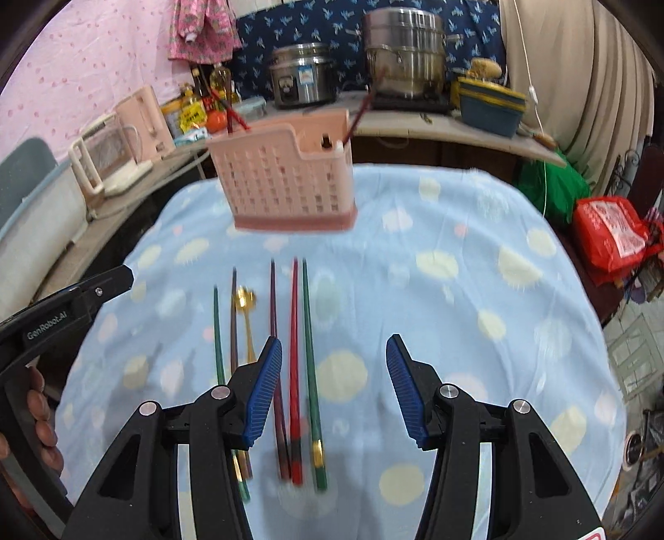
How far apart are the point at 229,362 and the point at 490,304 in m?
0.271

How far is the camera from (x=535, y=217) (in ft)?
0.959

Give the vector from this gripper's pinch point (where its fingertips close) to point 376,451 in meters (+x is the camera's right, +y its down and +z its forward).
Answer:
(0.032, 0.095, 0.034)

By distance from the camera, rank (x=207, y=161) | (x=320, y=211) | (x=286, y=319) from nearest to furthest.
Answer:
1. (x=286, y=319)
2. (x=320, y=211)
3. (x=207, y=161)

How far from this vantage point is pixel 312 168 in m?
0.279

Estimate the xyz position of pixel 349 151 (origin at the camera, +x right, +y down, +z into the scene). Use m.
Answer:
(0.019, -0.153, 0.283)

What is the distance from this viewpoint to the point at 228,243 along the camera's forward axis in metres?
0.346

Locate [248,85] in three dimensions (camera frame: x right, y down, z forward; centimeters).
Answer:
(-43.3, -97.9, 97.7)

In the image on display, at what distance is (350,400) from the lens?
0.195 meters

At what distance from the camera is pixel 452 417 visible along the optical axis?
0.205 ft

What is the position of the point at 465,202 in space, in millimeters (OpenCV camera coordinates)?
(192, -112, 329)

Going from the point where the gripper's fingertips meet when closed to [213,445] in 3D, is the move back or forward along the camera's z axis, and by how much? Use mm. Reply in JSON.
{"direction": "back", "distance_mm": 78}

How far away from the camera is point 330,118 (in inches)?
10.95

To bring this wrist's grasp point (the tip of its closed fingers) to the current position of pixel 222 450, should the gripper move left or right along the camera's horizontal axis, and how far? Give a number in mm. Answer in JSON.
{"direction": "left", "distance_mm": 30}

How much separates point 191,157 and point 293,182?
0.501 metres

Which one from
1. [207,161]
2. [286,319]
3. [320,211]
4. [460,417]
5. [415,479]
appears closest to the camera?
[460,417]

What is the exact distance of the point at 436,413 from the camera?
0.225 ft

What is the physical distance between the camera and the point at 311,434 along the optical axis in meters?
0.179

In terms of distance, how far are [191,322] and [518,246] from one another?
418 mm

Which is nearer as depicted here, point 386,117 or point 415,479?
point 415,479

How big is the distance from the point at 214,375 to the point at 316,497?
0.485 ft

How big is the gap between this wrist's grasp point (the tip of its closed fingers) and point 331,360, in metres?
0.099

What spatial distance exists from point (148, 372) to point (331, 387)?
21.1cm

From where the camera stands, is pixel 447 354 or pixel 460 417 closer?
pixel 460 417

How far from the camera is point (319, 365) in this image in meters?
0.220

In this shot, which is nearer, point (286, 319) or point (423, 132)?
point (286, 319)

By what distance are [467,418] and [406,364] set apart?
3.4 centimetres
